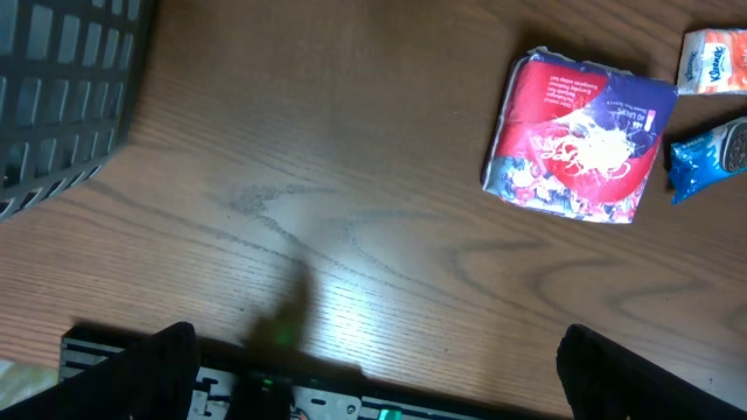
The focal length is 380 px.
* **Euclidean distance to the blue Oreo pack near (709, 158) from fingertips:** 40.9 centimetres.
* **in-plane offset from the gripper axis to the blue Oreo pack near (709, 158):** Right 31.0 centimetres, then down 3.7 centimetres.
